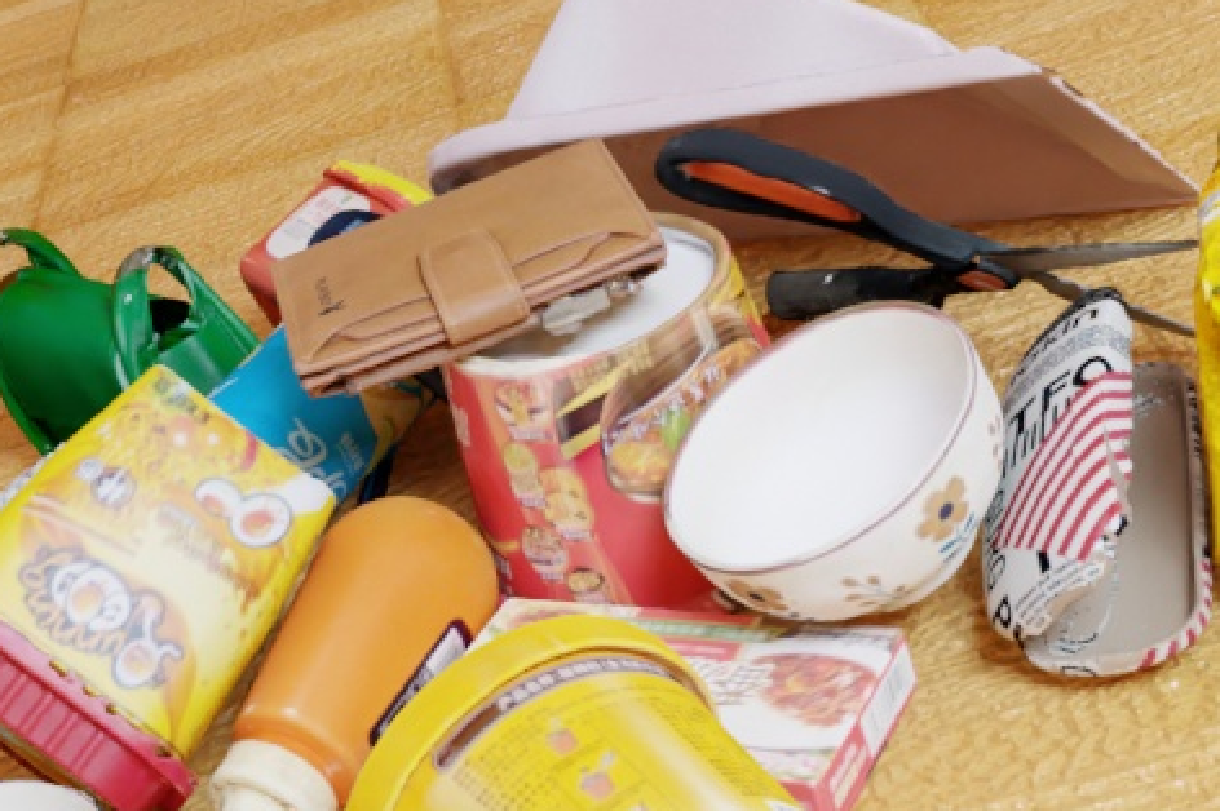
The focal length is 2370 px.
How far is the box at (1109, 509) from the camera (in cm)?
78.0
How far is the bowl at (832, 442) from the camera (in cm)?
76.2
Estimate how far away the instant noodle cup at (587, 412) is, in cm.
85.1
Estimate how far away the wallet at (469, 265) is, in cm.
82.4
